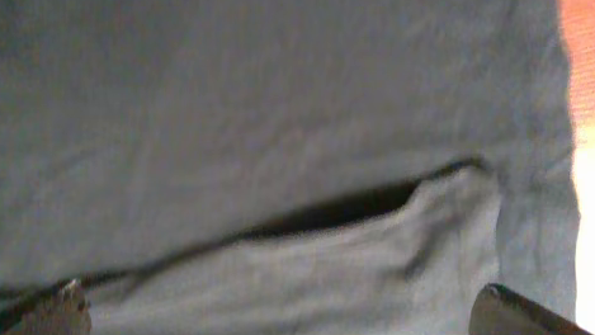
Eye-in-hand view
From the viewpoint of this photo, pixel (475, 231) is 26.4 centimeters away.
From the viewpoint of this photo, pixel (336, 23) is 24.5 centimeters away.
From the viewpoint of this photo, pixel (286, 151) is 26.2 centimeters away.
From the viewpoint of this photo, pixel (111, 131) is 26.6 centimeters away.
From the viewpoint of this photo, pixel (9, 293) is 29.3 centimeters away.
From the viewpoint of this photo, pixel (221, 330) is 28.8 centimeters away.
